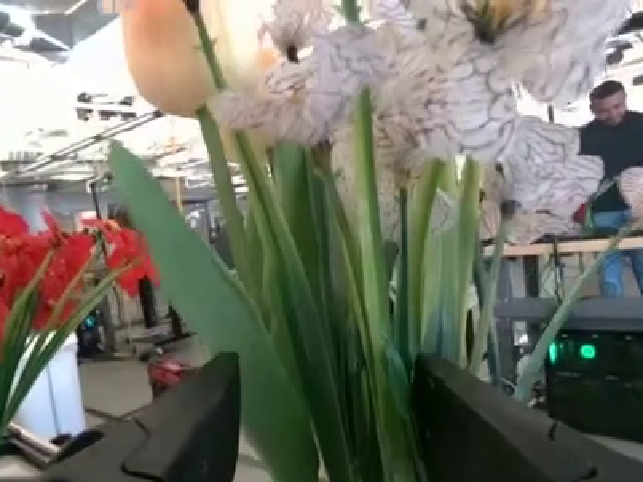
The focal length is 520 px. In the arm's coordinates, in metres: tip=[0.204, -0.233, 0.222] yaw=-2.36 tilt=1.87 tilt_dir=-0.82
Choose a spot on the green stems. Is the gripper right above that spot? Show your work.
Green stems: at (362, 334)
Going straight down, the gripper lands at: (331, 377)
Offset right in the image: about 0.008 m
Offset up in the image: about 0.003 m
Image right, in the arm's axes = (cos(yaw), sin(yaw)) = (cos(-2.36), sin(-2.36)) = (-0.710, -0.704)
Image up, in the arm's axes = (-sin(yaw), cos(yaw)) = (0.704, -0.710)
Move = offset right * image right + offset up * image up = 0.008 * (-0.710, -0.704) + 0.003 * (0.704, -0.710) = (-0.004, -0.008) m
Goal = tip + move = (0.204, -0.233) + (-0.004, -0.008) = (0.200, -0.241) m
Length of the move = sqrt((-0.004)^2 + (-0.008)^2) = 0.009 m
Lined up (within 0.02 m)? 0.009 < 0.02, so yes
